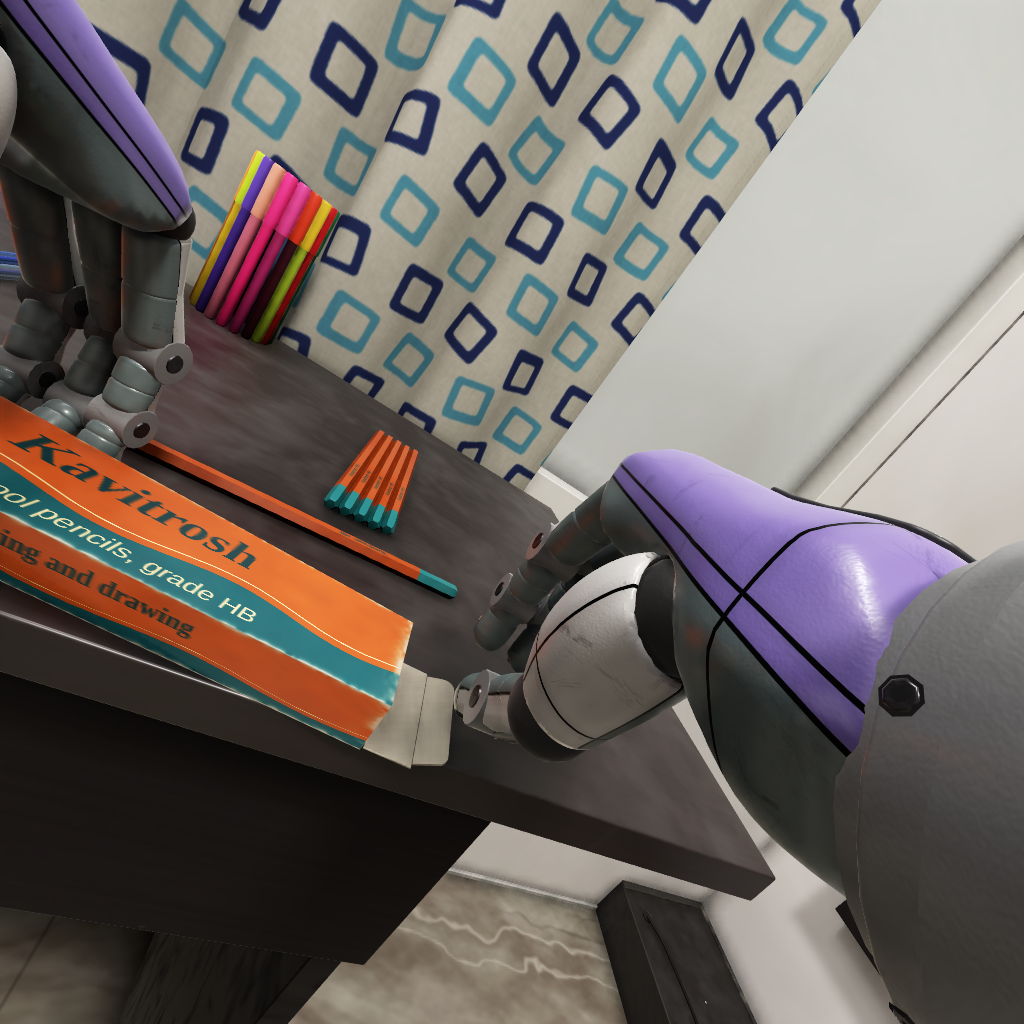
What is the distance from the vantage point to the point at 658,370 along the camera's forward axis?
2.263 feet

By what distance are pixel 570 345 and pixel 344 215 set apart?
27.6 centimetres

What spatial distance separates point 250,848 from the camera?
0.190m

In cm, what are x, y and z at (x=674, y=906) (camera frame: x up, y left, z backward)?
(-90.7, -37.4, -112.4)

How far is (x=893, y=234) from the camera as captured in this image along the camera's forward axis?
66.8 cm

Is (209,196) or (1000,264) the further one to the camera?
(1000,264)

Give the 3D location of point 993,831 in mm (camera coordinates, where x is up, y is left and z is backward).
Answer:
(-22, -33, -34)

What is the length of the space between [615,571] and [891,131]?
851 millimetres

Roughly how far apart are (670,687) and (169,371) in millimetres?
181

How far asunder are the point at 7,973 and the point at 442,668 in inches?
30.99

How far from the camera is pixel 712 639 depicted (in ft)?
0.222

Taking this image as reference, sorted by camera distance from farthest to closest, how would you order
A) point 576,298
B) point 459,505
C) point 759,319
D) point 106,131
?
point 759,319, point 576,298, point 459,505, point 106,131

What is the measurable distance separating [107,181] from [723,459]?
776 mm

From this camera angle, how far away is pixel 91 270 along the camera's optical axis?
0.505ft

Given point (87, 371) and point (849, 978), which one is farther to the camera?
point (849, 978)

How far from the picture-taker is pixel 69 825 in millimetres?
171

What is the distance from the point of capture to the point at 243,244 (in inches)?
15.52

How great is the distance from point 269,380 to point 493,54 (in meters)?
0.355

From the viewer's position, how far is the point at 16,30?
9.1 centimetres

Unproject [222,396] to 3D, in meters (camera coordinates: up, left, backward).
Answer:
(0.071, 0.177, -0.299)

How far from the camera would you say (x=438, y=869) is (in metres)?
0.215

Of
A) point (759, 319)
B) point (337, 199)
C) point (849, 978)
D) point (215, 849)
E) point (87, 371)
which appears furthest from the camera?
point (849, 978)

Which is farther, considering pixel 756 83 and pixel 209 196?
pixel 756 83
